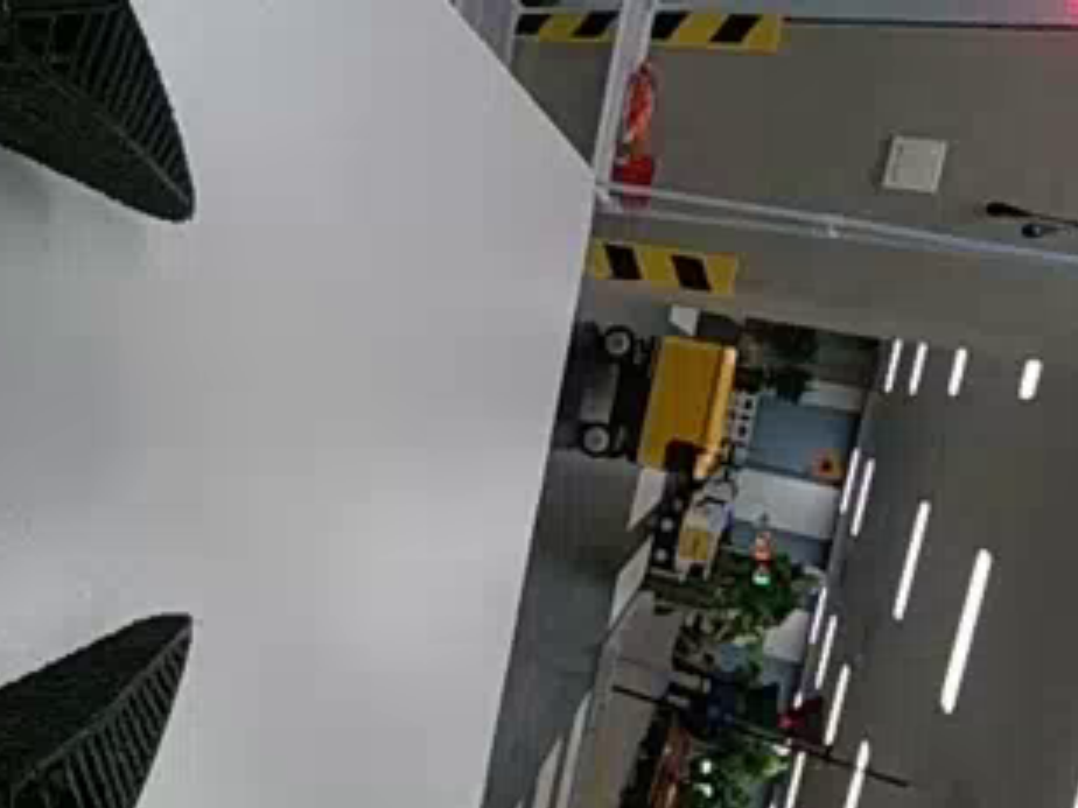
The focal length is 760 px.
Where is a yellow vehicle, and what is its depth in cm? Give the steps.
Pixel: (663, 428)
Edge pixels: (646, 464), (674, 337)
Span in the image = sqrt((674 - 646)^2 + (464 - 337)^2) = 130 px
Real span: about 69.8 cm
Distance = focal length * real span / span in the image = 760 * 69.8 / 130 = 408.1 cm
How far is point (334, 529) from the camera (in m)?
0.316
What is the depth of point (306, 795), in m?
0.340
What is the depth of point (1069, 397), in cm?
480.7
